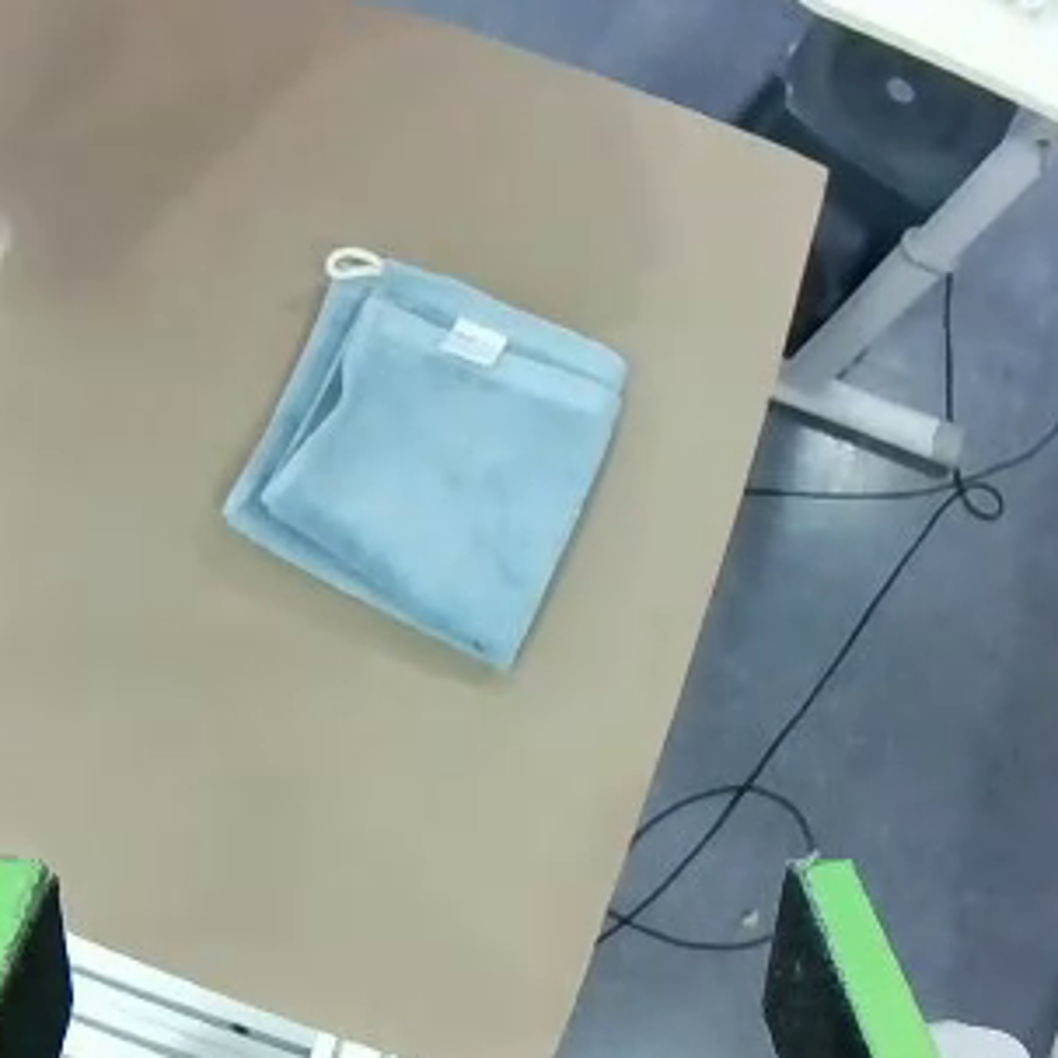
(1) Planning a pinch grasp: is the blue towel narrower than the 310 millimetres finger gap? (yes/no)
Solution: yes
